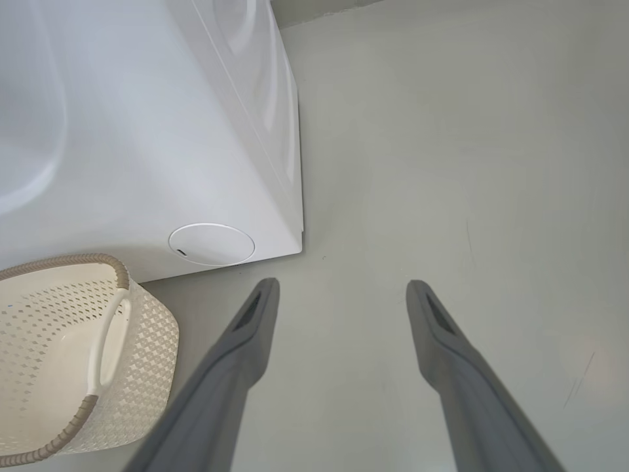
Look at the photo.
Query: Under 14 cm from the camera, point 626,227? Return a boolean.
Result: False
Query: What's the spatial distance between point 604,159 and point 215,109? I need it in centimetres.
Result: Around 49.1 cm, point to point.
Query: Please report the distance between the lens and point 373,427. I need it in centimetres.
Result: The camera is 31.3 cm from point 373,427.
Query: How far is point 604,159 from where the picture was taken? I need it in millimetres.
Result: That's 396 mm.
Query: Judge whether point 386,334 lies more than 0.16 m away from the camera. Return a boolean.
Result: True
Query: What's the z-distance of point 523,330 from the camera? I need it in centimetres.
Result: Looks like 32.0 cm.
